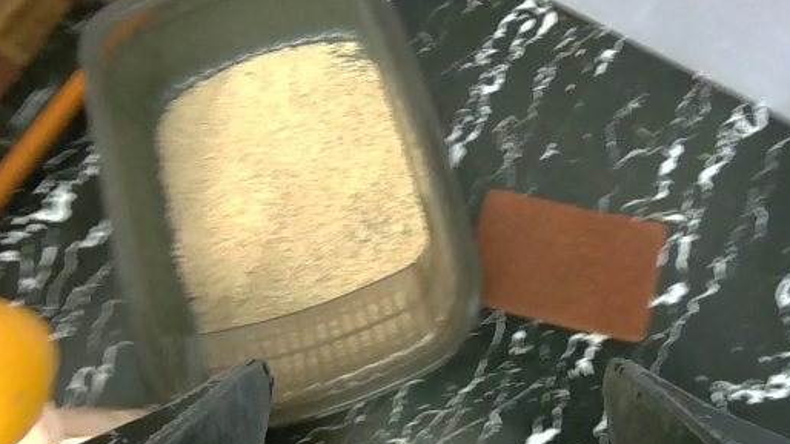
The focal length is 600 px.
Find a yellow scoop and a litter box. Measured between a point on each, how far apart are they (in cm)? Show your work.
Yellow scoop: pixel (2, 352), depth ≈ 19.1 cm
Litter box: pixel (346, 349), depth ≈ 42.0 cm
Offset across the image ≈ 7.5 cm
Depth offset = 42.0 − 19.1 = 22.9 cm
Total distance = √(offset across the image² + depth offset²) = √(7.5² + 22.9²) = 24.1 cm
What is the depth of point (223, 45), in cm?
53.7
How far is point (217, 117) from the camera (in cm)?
53.9
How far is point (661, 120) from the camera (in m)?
0.523
